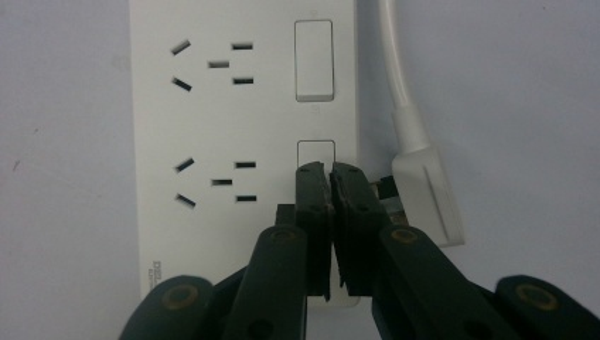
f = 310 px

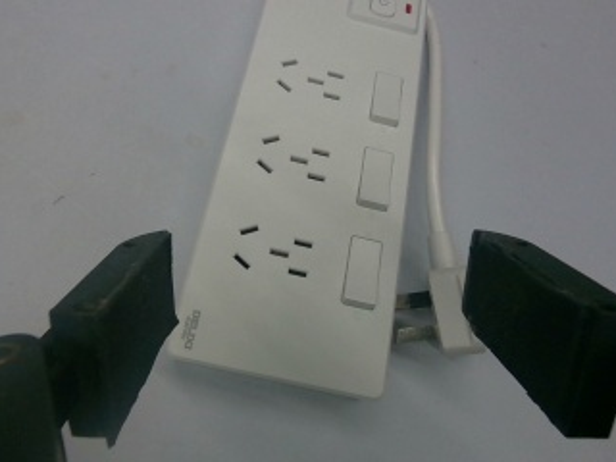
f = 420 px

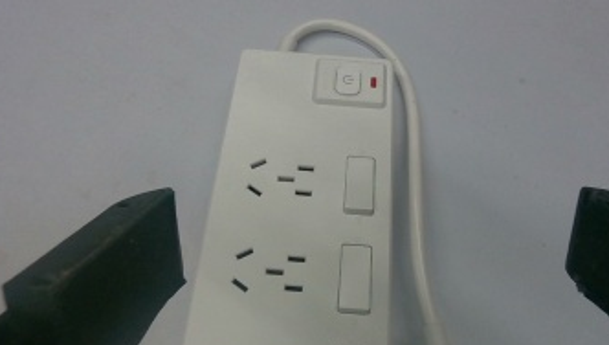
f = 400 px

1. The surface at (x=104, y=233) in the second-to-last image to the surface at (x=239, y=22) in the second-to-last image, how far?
about 5.6 inches
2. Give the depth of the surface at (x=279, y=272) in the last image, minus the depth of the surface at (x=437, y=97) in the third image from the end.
1.6 inches
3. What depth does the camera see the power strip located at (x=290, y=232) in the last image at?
about 7.2 inches
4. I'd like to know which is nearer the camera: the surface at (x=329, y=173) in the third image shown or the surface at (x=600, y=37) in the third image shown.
the surface at (x=329, y=173) in the third image shown
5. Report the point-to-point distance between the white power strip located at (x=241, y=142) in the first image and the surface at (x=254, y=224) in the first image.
about 1.2 inches
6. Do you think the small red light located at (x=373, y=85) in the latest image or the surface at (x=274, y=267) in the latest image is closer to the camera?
the surface at (x=274, y=267) in the latest image
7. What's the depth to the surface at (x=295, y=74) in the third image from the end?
about 4.5 inches
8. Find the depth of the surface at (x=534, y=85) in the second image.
about 10.3 inches
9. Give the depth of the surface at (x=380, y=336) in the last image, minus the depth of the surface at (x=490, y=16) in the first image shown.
1.2 inches
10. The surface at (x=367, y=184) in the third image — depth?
about 7.5 inches
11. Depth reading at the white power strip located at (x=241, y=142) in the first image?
about 4.6 inches
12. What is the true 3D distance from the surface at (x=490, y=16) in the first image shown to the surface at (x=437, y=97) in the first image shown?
about 1.7 inches
